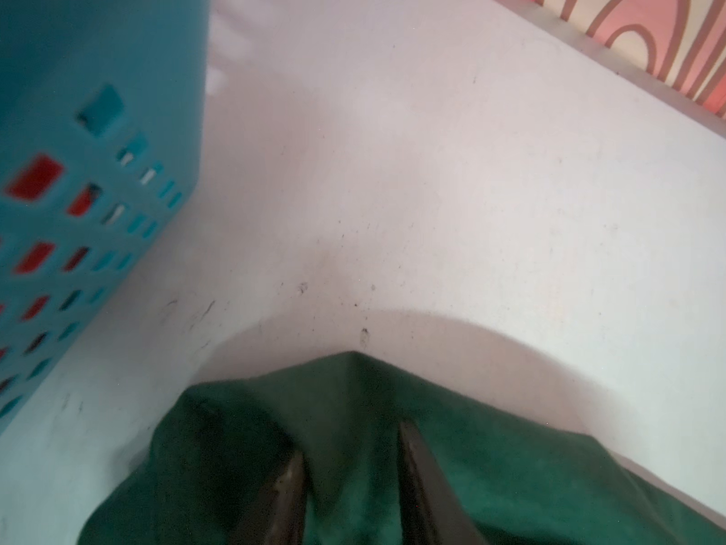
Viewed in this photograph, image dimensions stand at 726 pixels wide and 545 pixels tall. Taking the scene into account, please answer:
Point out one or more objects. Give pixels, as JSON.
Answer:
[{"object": "teal perforated plastic basket", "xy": [51, 141]}]

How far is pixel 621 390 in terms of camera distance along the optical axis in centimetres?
14.6

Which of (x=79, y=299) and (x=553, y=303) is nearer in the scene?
(x=79, y=299)

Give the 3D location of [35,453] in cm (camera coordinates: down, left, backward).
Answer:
(5.1, 10.0, -8.9)

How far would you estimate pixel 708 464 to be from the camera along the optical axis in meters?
0.154

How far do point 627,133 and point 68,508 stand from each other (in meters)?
0.274

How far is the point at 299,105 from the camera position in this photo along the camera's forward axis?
12.0cm

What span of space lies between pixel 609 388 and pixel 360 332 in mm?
118

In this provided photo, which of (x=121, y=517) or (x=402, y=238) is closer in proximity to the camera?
(x=121, y=517)

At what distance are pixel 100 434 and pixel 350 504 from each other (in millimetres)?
82

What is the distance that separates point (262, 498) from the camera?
64mm

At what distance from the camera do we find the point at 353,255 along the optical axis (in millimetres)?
120

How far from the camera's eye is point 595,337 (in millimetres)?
145

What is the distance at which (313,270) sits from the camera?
0.379 ft

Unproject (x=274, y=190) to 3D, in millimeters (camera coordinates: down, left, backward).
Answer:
(-29, 34, -115)

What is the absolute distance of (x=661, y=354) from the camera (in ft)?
0.504

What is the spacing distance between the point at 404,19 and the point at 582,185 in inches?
4.39

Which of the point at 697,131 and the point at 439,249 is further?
the point at 697,131
